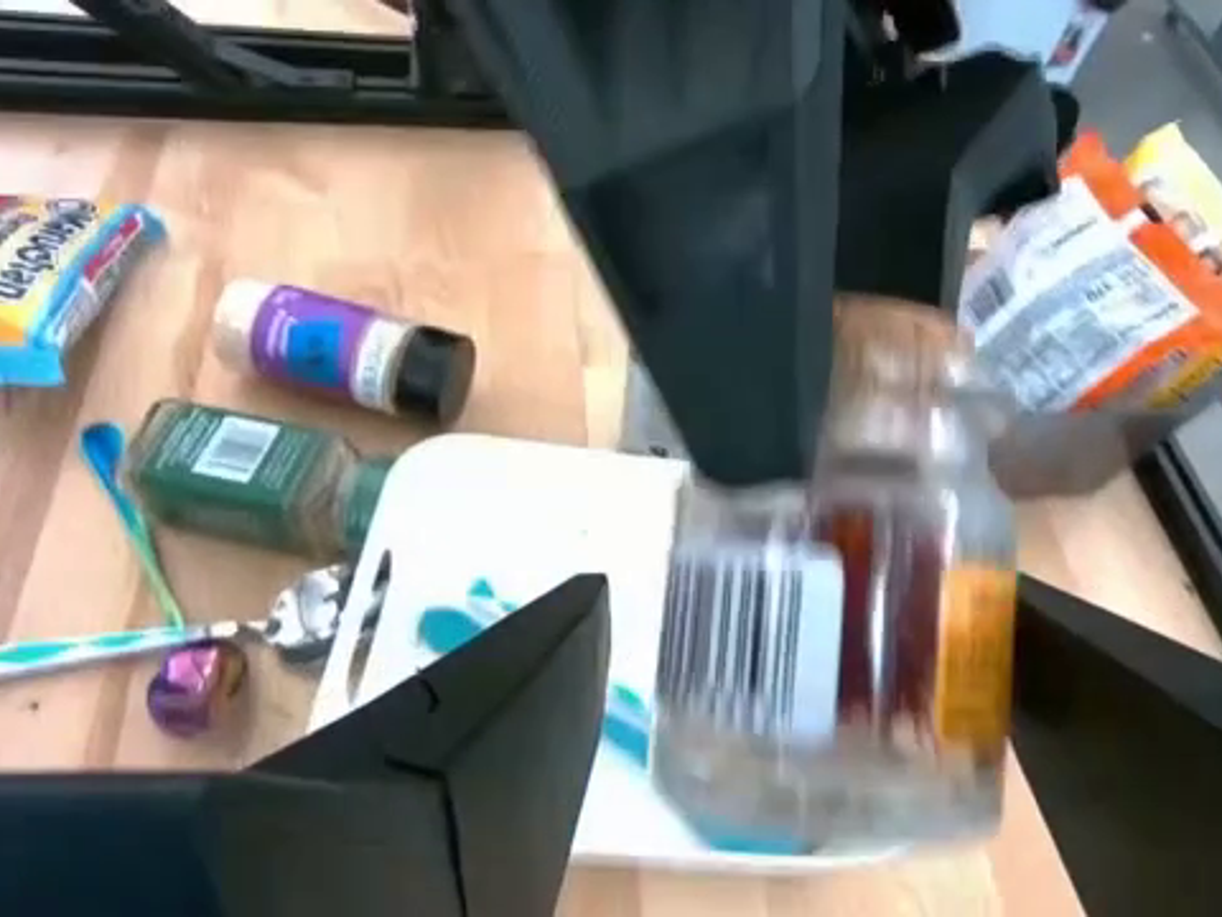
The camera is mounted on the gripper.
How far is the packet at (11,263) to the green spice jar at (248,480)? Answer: 15.4 centimeters
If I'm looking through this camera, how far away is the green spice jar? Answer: 32.5 centimeters
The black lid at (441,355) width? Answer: 3.5 centimeters
